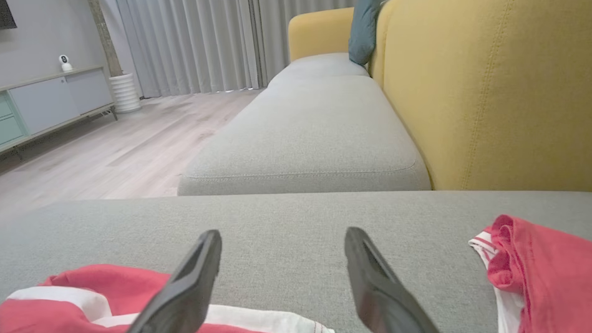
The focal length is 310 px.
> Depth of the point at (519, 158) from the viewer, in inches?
Approximately 20.2 in.
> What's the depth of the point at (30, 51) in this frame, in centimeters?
Around 253.3 cm.
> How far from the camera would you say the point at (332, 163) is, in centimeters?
64.6 cm, roughly.
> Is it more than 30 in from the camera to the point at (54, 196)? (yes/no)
Yes.
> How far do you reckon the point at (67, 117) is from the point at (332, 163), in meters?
Approximately 2.663 m.
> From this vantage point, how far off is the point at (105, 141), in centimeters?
The camera is 232.3 cm from the point at (105, 141).
